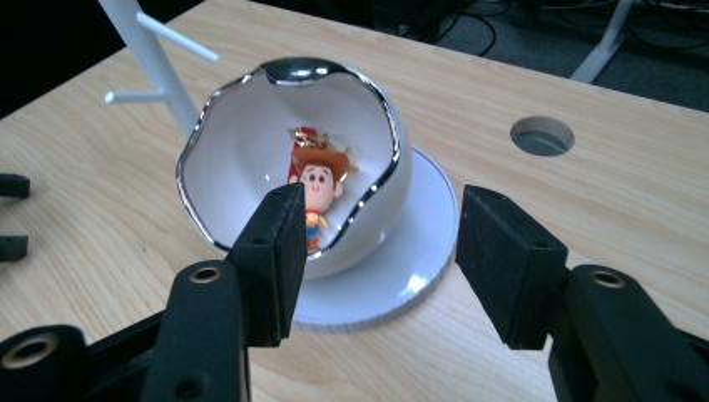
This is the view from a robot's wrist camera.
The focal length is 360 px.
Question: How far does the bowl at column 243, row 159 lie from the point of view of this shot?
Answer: 26.2 cm

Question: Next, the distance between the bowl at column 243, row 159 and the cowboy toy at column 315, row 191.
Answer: 6.4 cm

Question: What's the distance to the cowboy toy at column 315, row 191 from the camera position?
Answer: 23.9 cm

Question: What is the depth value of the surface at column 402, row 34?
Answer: 157.5 cm

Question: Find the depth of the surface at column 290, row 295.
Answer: 8.2 cm

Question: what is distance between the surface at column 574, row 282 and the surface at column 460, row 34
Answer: 175.6 cm

